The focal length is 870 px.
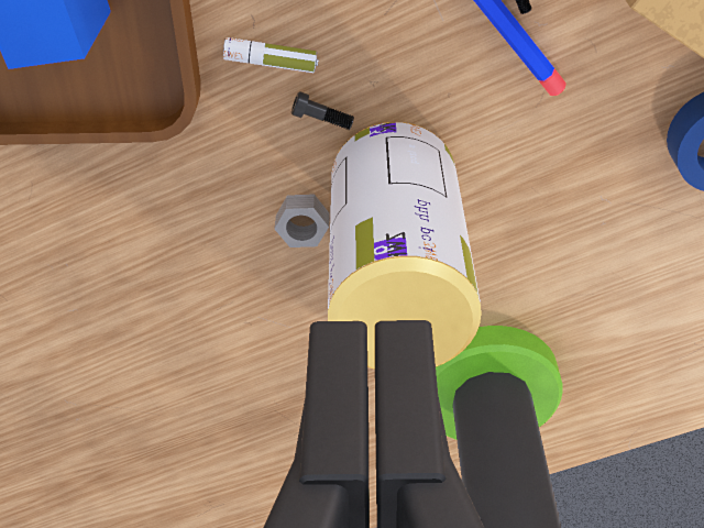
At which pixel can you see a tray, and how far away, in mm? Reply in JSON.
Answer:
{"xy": [68, 98], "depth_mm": 438}

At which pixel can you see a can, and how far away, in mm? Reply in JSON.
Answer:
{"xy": [400, 238], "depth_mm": 365}

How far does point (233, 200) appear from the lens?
0.479 m

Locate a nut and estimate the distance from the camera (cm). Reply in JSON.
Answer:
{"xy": [299, 232], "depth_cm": 48.4}

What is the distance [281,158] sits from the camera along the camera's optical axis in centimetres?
46.3

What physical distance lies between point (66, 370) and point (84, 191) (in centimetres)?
13.9

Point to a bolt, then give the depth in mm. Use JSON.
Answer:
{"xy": [320, 111], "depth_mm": 435}

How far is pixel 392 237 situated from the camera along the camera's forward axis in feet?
1.202

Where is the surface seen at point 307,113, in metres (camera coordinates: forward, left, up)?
(0.436, 0.022, 0.075)

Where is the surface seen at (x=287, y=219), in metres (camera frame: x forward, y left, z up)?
(0.470, 0.034, 0.024)

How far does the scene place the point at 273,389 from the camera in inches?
22.40

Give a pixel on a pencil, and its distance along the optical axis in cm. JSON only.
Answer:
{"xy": [523, 45], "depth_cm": 41.4}

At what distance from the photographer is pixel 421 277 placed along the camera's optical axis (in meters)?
0.356

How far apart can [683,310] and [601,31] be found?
19.7cm

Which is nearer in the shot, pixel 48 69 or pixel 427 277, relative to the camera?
pixel 427 277

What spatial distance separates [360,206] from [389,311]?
5.5 centimetres

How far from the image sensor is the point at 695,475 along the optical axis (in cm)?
185.5

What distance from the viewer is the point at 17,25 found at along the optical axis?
0.361 metres

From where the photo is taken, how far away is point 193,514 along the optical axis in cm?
64.8

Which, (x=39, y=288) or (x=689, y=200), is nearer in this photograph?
(x=689, y=200)

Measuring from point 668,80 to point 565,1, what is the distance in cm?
7.1

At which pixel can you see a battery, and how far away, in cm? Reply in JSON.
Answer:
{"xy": [270, 55], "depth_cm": 41.6}

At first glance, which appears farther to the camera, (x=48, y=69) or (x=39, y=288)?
(x=39, y=288)
